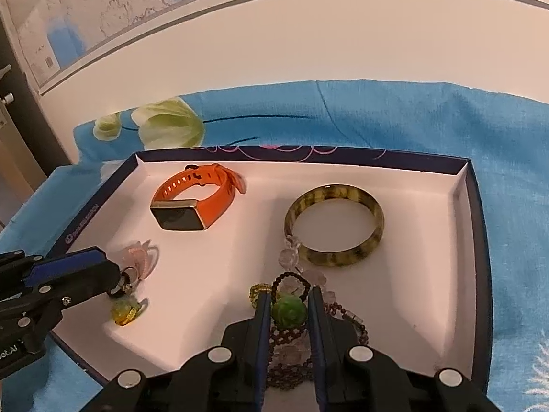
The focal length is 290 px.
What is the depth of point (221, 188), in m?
0.206
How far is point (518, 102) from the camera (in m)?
0.178
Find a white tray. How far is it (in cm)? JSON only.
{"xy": [419, 294], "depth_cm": 14.0}
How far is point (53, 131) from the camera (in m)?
0.490
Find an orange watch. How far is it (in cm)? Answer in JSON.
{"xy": [193, 214], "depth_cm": 19.5}
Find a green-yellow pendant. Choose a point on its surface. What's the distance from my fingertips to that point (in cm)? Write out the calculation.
Where the fingertips would meet: at (289, 308), depth: about 12.9 cm
Green-yellow pendant: at (289, 311), depth: about 12.2 cm
Ahead = object depth - fingertip depth = 12.2 - 12.9 = -0.7 cm
Right of the fingertips: about 0.0 cm
Down from the fingertips: about 0.0 cm
Total distance = sqrt(ahead^2 + right^2 + down^2) = sqrt((-0.7)^2 + 0.0^2 + 0.0^2) = 0.7 cm
